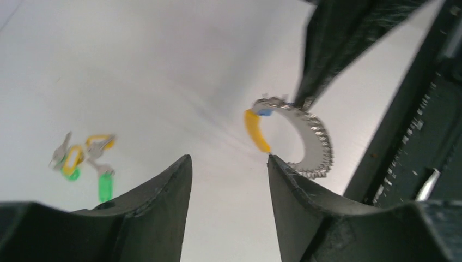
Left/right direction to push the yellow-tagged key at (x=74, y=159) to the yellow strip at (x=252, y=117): right.
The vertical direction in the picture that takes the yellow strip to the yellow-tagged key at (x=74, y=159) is down.
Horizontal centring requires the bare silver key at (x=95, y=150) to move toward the right.
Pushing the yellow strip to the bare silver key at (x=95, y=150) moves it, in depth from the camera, farther
